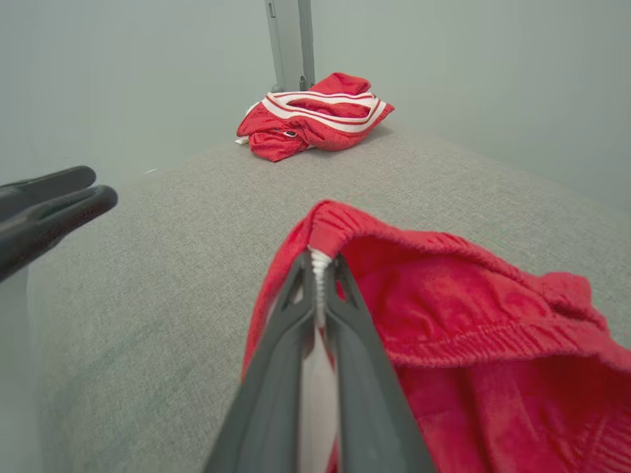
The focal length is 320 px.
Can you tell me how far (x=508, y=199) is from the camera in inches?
12.07

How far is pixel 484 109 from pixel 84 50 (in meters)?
0.879

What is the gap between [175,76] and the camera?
840 millimetres

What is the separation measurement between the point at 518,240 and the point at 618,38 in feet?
1.396

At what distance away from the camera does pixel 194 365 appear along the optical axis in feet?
0.683

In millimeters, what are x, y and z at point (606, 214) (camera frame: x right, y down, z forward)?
(258, -20, 287)

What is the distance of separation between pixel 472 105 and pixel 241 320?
66.1 centimetres

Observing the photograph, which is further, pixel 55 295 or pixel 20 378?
pixel 55 295

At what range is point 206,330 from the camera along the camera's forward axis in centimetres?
22.5

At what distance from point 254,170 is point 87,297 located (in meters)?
0.213

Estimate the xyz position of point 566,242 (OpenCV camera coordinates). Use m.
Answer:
(0.199, 0.005, 0.257)

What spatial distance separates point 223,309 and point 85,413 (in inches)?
4.25

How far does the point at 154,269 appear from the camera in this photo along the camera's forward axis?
278 millimetres

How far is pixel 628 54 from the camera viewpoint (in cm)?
44.0

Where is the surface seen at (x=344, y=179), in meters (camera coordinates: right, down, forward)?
(0.031, -0.061, 0.348)

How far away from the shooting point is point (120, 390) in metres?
0.207

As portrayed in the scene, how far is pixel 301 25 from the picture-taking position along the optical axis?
3.169ft

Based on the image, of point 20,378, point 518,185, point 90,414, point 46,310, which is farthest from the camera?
point 518,185

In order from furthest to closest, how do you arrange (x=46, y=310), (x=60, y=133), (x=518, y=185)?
(x=60, y=133) → (x=518, y=185) → (x=46, y=310)

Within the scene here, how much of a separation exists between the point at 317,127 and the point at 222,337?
0.852 feet

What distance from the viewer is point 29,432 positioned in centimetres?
21.0

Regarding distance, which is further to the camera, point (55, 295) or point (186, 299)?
point (55, 295)

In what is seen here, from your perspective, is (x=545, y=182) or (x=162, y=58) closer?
(x=545, y=182)
